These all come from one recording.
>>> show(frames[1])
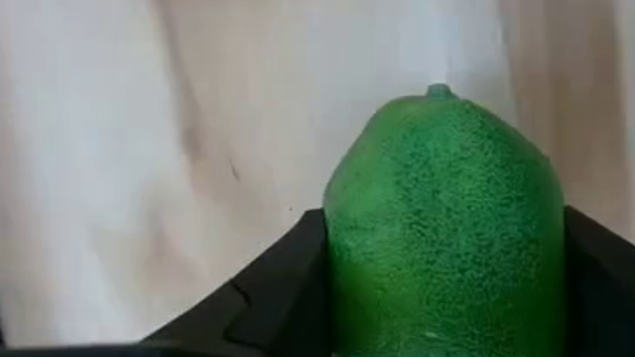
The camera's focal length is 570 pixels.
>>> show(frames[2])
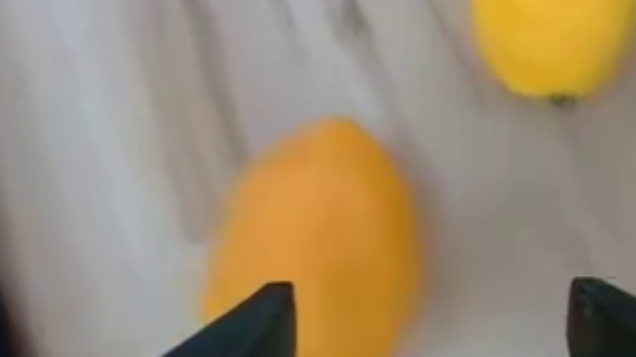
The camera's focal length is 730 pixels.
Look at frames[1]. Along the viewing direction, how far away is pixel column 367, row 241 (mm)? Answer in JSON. {"value_mm": 88}
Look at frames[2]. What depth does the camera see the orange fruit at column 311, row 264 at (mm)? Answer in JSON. {"value_mm": 169}
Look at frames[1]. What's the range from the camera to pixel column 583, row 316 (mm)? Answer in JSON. {"value_mm": 80}
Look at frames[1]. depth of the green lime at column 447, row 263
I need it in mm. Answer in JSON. {"value_mm": 82}
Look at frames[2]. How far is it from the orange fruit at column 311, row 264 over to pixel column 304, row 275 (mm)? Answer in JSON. {"value_mm": 3}
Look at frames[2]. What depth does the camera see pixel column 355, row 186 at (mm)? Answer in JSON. {"value_mm": 173}
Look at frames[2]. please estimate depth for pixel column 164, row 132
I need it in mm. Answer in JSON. {"value_mm": 237}
